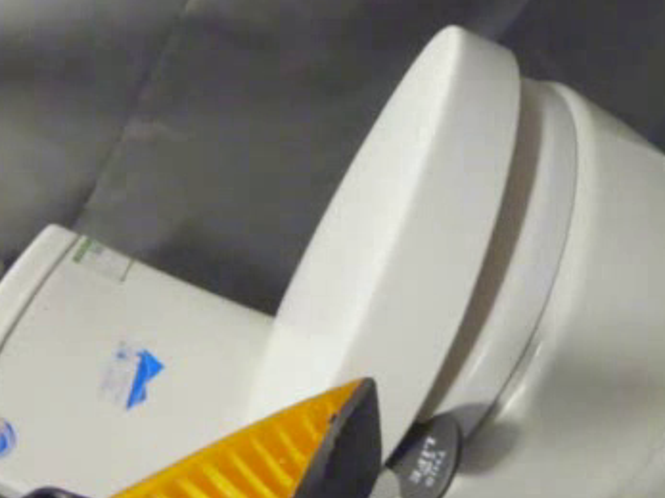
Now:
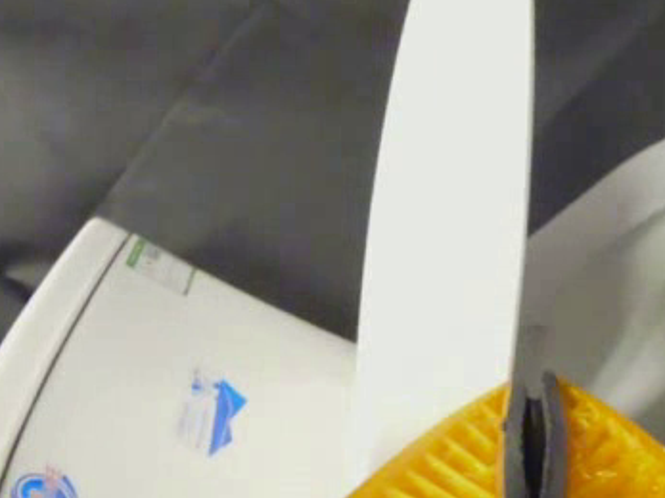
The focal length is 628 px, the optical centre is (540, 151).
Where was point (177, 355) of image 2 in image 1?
[107, 330]
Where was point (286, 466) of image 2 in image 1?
[190, 417]
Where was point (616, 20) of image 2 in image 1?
out of view
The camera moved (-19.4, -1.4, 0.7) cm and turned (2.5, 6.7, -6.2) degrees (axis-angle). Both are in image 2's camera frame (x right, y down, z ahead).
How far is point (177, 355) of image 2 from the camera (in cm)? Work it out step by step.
In image 1: (107, 330)
Lens distortion: too large to triangulate
Estimated depth ≈ 38.7 cm
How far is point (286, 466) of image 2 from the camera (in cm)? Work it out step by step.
In image 1: (190, 417)
Lens distortion: too large to triangulate
Estimated depth ≈ 37.2 cm
